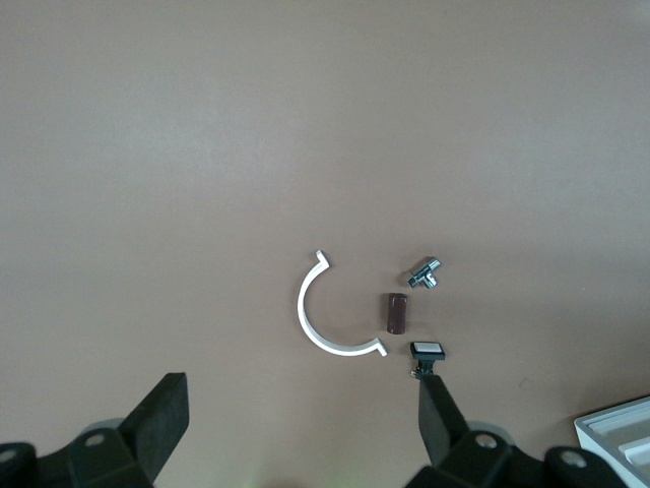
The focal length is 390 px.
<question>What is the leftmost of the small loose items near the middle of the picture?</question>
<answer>A white C-shaped curved piece</answer>
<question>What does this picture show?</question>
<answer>Two black gripper fingers are at the bottom of a view of a plain beige surface holding a white curved piece, a dark brown cylinder, a shiny metal T-shaped fitting and a small black part with a pale top, with part of a pale tray at the right edge.</answer>
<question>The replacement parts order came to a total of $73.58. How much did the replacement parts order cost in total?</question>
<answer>The order cost $73.58 in total.</answer>
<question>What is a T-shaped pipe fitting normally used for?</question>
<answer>It is used to join three pipes or tubes together.</answer>
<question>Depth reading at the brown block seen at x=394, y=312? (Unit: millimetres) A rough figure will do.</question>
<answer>622</answer>
